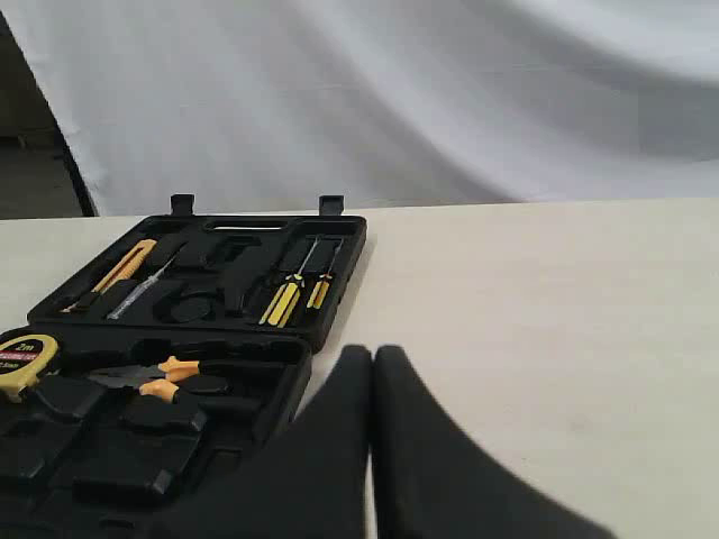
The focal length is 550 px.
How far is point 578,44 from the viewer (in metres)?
0.621

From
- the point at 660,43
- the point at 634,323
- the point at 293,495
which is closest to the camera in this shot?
the point at 293,495

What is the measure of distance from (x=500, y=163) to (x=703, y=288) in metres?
0.306

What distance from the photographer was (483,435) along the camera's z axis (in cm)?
33.3

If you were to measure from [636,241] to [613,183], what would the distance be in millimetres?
192

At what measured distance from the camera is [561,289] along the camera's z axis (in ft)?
1.542

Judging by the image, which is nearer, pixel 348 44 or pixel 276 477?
pixel 276 477

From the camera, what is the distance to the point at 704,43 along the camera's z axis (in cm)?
59.9

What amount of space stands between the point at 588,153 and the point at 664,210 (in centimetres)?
13.7

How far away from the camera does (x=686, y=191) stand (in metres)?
0.680

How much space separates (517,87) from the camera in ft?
2.159

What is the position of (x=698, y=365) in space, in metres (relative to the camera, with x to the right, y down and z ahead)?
(0.230, 0.082, 0.377)

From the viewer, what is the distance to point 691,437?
32.6 cm

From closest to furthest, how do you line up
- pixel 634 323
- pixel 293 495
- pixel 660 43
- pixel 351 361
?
pixel 293 495
pixel 351 361
pixel 634 323
pixel 660 43

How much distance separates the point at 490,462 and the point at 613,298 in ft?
1.389

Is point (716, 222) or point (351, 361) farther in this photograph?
point (716, 222)

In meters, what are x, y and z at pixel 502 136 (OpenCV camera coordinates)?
(0.180, -0.133, 0.690)

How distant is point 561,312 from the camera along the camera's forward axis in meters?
0.442

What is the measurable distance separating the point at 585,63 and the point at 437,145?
0.190m

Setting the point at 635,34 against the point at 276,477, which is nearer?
the point at 276,477

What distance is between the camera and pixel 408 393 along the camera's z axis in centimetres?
9.3

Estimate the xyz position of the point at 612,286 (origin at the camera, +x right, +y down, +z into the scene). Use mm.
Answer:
(213, 36, 466)

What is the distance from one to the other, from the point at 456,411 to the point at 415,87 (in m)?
0.445
